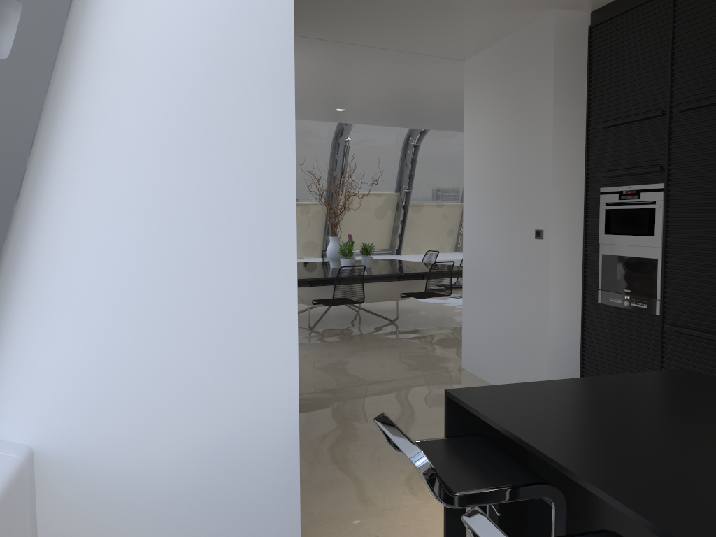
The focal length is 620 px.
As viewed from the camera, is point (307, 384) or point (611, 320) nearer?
point (611, 320)

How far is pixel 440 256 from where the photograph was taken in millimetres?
12341

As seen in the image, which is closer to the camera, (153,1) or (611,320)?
(153,1)

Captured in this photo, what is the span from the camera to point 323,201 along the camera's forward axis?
11151mm

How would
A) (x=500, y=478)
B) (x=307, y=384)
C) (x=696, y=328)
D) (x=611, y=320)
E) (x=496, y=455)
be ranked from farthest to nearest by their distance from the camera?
(x=307, y=384) > (x=611, y=320) > (x=696, y=328) > (x=496, y=455) > (x=500, y=478)

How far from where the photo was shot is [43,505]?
7.48 ft

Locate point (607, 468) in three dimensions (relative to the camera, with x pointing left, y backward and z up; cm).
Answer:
(-60, -148, -48)

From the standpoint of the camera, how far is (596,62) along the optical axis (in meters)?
4.36

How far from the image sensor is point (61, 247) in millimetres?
2231

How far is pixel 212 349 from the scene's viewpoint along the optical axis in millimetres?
2390

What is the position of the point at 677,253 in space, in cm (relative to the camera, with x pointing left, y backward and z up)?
(-190, -369, 9)

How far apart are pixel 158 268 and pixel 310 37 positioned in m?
3.27

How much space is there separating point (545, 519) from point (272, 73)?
190 cm

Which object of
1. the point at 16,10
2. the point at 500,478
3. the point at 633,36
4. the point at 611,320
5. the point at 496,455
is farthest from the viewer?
the point at 611,320

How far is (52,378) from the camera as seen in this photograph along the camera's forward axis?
2.26m

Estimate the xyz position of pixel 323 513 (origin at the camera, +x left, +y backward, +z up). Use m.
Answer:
(0.17, -3.06, -1.21)

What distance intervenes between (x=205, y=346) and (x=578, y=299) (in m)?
3.11

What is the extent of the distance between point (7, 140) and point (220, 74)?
2.51 feet

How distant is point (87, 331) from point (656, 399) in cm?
199

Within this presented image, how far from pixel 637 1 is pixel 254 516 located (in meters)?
3.77

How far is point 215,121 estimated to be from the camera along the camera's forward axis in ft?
7.63

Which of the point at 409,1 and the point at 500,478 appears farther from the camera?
the point at 409,1

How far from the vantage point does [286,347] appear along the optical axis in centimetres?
246
